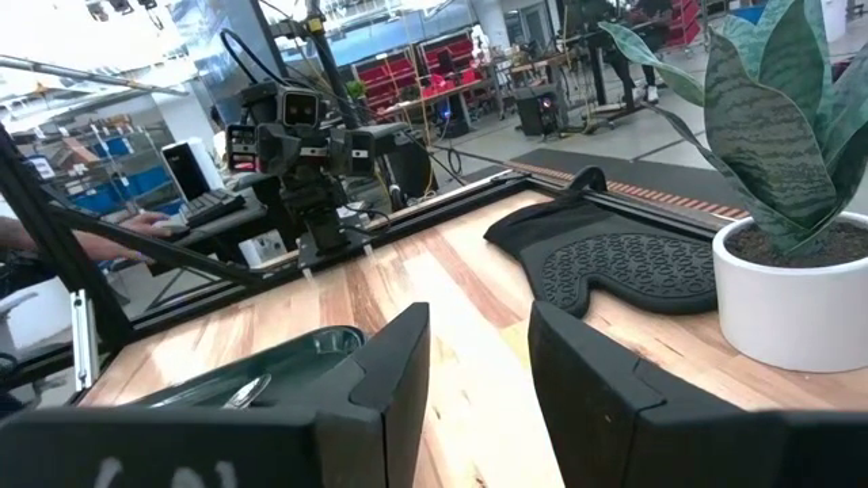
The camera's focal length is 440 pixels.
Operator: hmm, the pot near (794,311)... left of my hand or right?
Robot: Going by the photo, right.
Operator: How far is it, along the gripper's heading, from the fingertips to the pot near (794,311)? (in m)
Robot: About 0.14 m, forward only.
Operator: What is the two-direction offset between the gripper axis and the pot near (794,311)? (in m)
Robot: Move 0.21 m right and 0.08 m down.
